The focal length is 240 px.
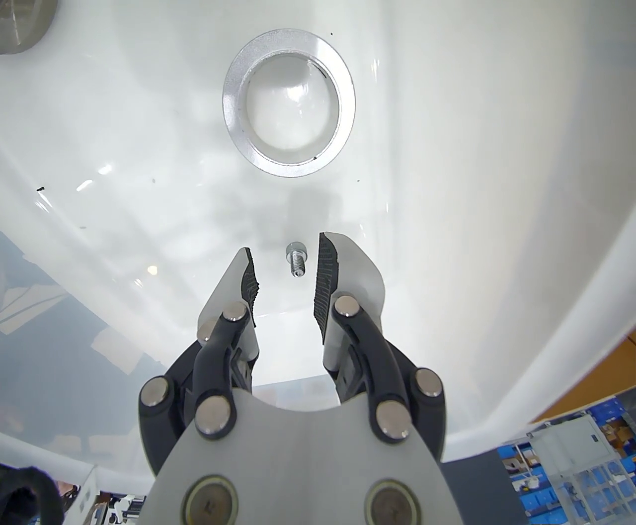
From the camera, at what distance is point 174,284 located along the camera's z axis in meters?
0.161

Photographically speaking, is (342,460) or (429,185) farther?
(429,185)

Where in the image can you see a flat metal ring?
(287, 102)

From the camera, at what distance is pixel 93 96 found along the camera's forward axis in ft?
0.298

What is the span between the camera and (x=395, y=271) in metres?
0.166

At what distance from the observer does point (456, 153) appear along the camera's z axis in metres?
0.116

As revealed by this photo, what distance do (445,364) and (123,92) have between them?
350mm

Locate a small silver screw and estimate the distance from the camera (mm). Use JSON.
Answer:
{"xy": [295, 259], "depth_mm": 135}

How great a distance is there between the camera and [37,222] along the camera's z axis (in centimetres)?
12.3

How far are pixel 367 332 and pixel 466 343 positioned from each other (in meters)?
0.228

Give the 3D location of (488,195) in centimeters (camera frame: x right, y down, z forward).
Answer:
(10.7, -3.6, 13.2)

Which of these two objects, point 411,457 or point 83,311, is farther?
point 83,311

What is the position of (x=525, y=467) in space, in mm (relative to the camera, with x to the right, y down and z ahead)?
(4184, 3960, 3900)

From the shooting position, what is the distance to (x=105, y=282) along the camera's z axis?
0.155 meters

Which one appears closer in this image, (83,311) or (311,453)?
(311,453)

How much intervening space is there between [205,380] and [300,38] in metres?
0.111

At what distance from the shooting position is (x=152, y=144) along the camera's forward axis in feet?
0.343

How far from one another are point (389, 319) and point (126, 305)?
204 millimetres

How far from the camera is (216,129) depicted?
10.3 centimetres
